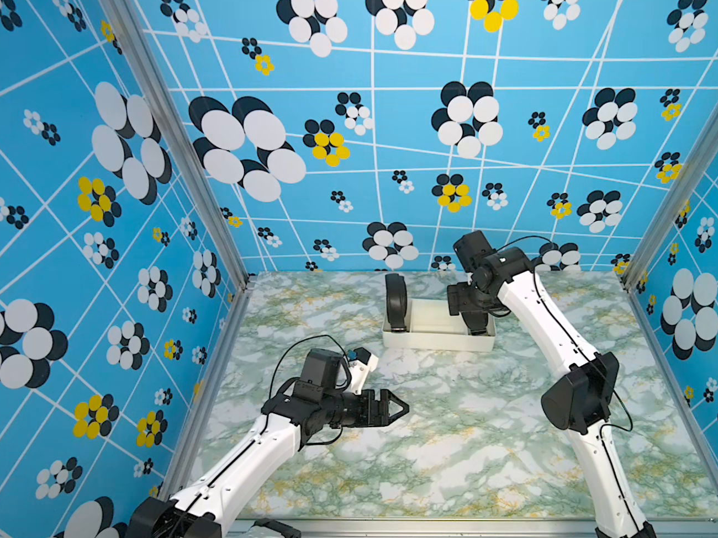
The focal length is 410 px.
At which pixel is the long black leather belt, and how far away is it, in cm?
(397, 291), 97.0 cm
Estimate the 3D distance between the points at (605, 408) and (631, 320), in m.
0.59
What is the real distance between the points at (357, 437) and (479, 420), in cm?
28.3
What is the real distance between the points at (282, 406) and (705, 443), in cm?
96.1
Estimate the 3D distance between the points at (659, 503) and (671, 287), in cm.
55.6
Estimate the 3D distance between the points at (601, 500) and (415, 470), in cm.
37.2
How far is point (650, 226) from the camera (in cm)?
111.2
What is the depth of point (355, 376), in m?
0.77
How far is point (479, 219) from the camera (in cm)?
111.3
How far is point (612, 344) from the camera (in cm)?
107.5
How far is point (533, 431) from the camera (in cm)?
92.8
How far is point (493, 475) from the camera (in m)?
0.86
